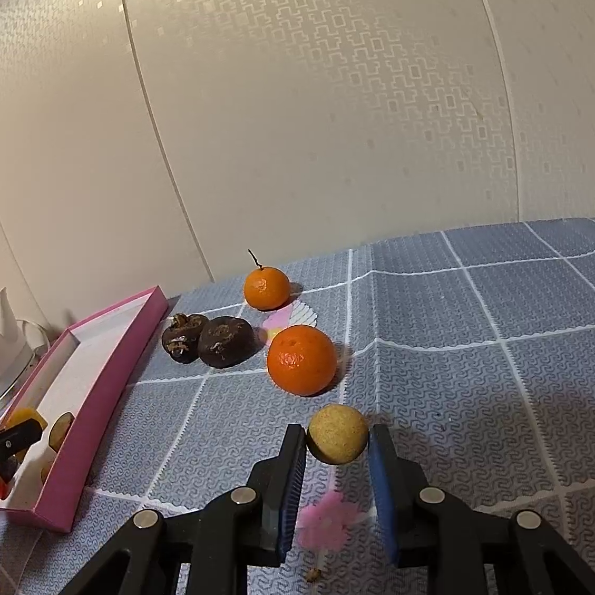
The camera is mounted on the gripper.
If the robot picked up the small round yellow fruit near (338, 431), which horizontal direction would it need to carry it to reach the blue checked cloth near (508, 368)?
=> Right.
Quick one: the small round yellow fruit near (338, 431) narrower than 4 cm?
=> Yep.
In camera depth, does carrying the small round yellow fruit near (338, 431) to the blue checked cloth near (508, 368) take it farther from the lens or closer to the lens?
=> Farther.
